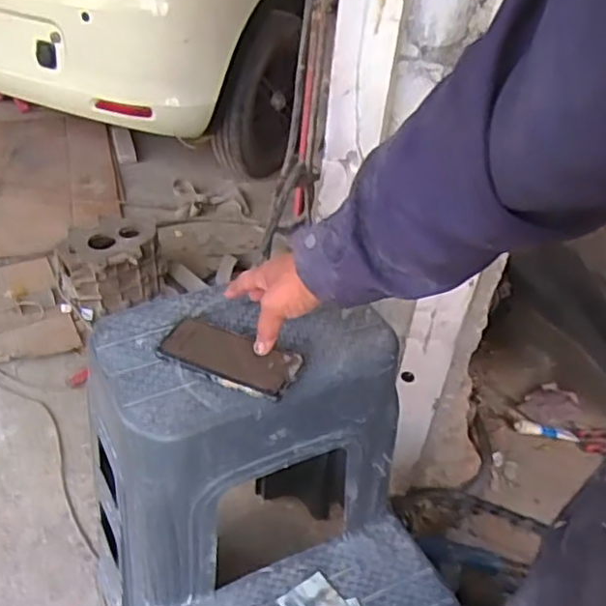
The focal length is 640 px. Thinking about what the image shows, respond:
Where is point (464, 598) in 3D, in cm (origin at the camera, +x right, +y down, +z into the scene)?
(29.8, 54.8, 118.0)

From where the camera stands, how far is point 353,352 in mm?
760

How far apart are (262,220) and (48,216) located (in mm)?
759

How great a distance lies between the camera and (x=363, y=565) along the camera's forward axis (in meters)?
0.885

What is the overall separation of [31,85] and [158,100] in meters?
0.462

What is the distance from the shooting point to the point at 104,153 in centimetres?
257.6

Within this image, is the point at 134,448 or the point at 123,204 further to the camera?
the point at 123,204

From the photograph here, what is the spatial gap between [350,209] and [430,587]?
0.584 m

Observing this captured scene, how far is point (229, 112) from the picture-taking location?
6.617 feet

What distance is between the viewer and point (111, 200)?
2.277 meters

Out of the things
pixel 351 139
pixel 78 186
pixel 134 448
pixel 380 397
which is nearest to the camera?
pixel 134 448

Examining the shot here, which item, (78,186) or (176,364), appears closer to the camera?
(176,364)

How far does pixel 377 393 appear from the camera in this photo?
768 mm

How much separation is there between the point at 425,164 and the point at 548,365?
4.744 ft

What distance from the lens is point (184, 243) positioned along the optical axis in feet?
6.766

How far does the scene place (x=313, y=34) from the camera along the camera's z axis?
113.0 centimetres

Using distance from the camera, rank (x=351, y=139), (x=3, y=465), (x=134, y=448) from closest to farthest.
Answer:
(x=134, y=448)
(x=351, y=139)
(x=3, y=465)

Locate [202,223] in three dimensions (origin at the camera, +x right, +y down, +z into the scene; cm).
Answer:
(-33.6, -25.7, 214.2)

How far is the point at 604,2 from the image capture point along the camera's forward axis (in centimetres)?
24.8

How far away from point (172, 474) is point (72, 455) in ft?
2.648

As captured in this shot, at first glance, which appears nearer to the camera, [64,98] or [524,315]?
[524,315]

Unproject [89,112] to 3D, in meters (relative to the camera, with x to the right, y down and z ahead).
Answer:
(-0.670, -0.590, 2.023)

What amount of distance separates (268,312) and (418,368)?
52.2cm
